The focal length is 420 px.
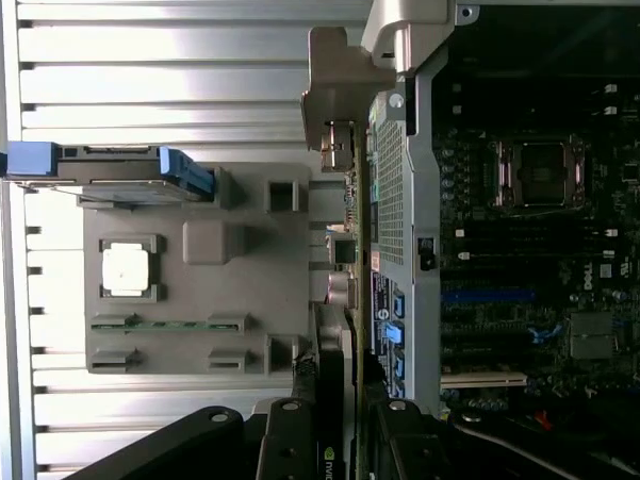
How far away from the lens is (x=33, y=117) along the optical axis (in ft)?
1.34

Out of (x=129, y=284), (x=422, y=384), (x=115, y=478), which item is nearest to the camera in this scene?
(x=115, y=478)

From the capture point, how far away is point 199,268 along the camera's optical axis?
408 millimetres

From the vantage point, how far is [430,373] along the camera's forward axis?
253 mm

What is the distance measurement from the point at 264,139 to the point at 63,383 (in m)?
0.32

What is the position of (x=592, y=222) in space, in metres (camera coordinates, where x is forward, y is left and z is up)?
(0.405, -0.265, 0.017)

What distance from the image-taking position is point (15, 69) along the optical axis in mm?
407

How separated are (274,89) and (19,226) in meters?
0.28

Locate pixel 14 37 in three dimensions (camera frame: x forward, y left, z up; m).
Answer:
(0.408, 0.299, 0.198)

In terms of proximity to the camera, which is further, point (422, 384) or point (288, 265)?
point (288, 265)

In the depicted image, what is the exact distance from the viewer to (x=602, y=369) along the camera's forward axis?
41.2cm

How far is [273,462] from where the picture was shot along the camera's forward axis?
8.0 centimetres

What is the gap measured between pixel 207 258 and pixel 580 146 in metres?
0.36

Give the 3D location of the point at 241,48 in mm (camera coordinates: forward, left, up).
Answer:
(413, 78, 189)

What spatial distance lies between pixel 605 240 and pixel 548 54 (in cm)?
18.5

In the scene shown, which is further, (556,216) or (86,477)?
(556,216)

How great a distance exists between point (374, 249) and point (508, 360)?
0.17 meters

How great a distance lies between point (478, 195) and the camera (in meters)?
0.40

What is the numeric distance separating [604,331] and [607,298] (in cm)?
3.3

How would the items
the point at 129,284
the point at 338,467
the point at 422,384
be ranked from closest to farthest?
the point at 338,467 → the point at 422,384 → the point at 129,284

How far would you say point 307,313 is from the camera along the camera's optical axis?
16.32 inches

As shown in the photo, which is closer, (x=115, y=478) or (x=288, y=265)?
(x=115, y=478)

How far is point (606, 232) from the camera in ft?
1.30
